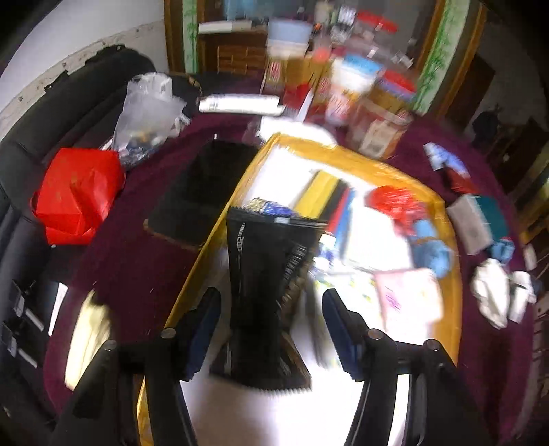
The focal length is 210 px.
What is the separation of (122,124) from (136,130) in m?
0.065

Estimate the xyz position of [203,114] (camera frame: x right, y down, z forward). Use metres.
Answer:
(-0.109, -0.199, 0.288)

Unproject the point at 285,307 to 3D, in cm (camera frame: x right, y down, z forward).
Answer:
(1.0, 4.7, 13.7)

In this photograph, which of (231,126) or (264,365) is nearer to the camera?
(264,365)

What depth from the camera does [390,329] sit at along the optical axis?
0.141 metres

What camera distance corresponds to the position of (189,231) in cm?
18.7

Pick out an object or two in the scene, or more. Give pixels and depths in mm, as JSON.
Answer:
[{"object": "black pouch", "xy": [264, 281], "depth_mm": 135}, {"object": "yellow box", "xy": [343, 151], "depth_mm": 218}]

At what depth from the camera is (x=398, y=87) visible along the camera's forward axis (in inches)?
7.35

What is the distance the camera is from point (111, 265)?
16.2cm

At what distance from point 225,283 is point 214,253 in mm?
26

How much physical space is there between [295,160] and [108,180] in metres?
0.573

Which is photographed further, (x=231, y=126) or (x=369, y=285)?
(x=231, y=126)

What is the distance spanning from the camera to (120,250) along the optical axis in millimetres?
171

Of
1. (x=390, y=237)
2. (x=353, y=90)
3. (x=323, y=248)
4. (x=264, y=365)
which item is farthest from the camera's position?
(x=353, y=90)

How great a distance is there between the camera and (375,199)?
0.207 meters

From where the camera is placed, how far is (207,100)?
0.959 ft

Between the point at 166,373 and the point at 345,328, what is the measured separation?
0.072m

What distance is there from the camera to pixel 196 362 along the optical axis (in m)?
0.072
